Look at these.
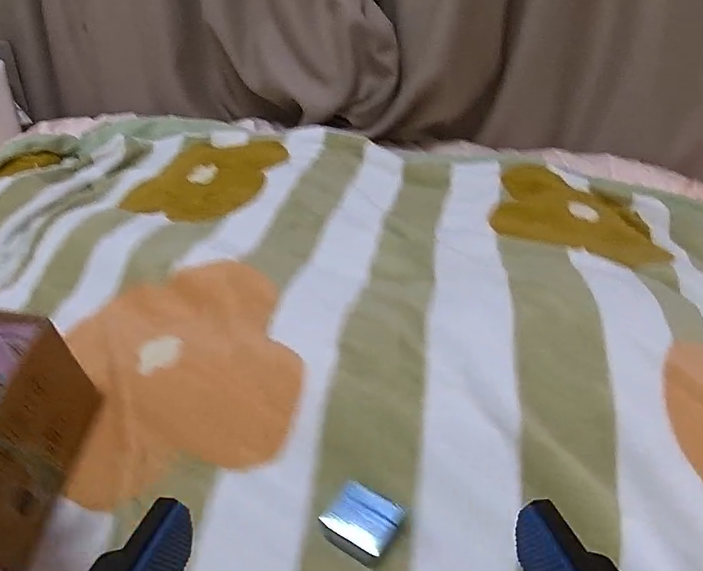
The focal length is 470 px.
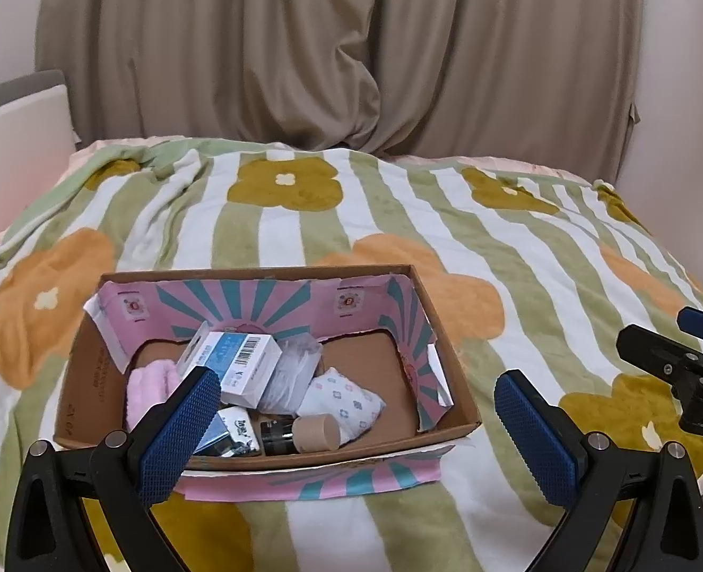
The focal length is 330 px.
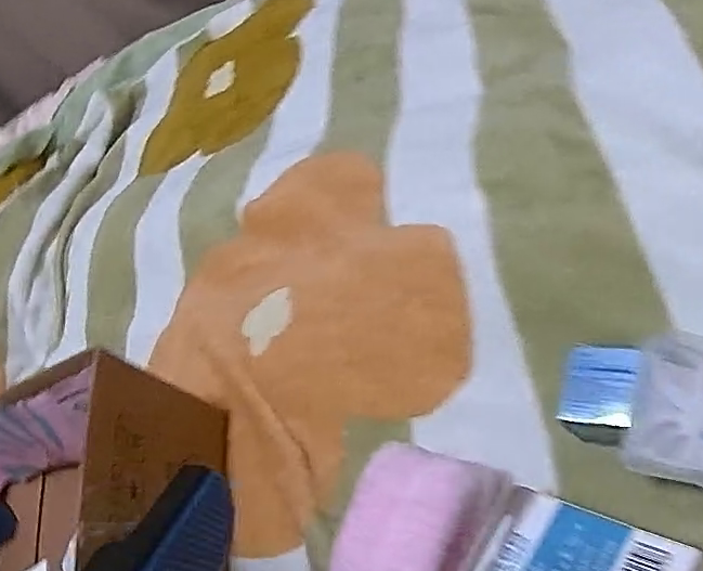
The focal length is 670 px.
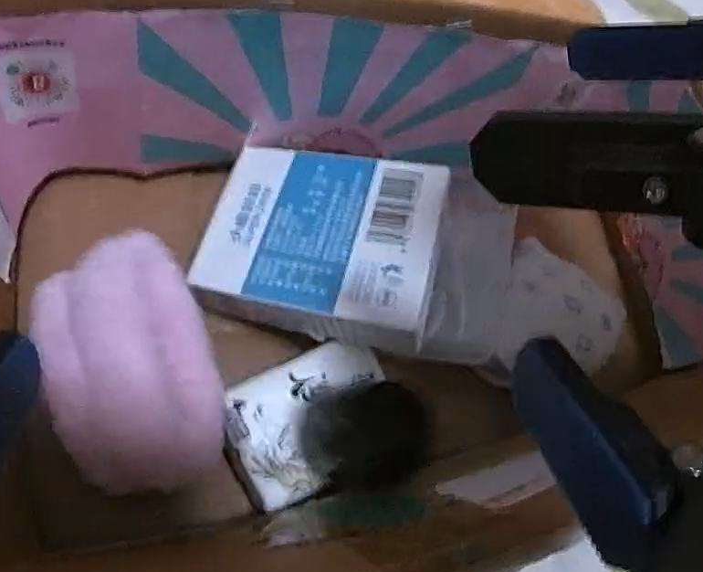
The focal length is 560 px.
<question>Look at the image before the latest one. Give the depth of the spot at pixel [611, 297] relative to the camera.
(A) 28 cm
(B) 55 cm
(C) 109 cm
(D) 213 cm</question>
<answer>(A)</answer>
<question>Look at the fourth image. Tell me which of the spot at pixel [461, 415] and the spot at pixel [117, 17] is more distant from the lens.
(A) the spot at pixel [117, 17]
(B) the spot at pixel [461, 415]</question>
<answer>(B)</answer>
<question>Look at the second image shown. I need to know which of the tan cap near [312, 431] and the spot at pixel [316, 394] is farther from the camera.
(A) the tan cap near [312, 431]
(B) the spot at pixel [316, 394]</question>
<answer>(B)</answer>
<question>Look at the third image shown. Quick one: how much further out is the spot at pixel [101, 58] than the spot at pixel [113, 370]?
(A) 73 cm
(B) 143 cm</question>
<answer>(A)</answer>
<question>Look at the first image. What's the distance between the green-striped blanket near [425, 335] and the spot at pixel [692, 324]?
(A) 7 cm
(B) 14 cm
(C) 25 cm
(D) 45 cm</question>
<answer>(C)</answer>
